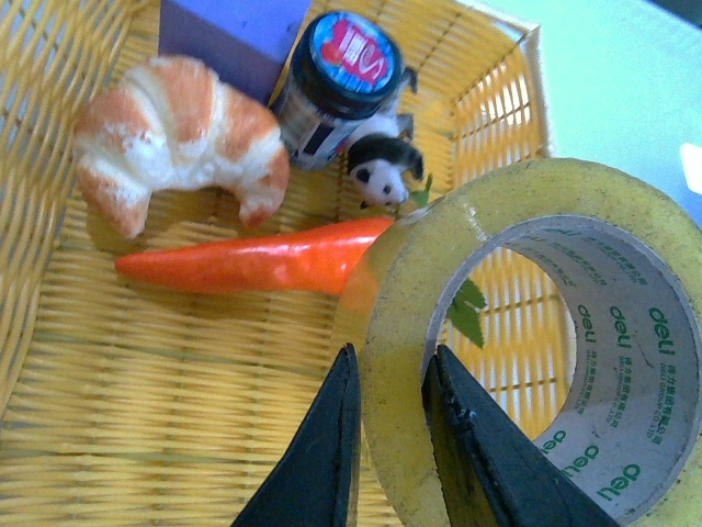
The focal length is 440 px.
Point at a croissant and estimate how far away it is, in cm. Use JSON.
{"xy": [181, 136], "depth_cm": 19.1}
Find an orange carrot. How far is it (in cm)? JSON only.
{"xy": [253, 265], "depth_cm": 20.0}
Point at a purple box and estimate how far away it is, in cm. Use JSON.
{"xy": [236, 33], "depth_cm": 19.5}
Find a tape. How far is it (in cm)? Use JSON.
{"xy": [527, 351], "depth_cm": 23.6}
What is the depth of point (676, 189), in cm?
41.8
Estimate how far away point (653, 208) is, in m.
0.106
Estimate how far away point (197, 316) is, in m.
0.215
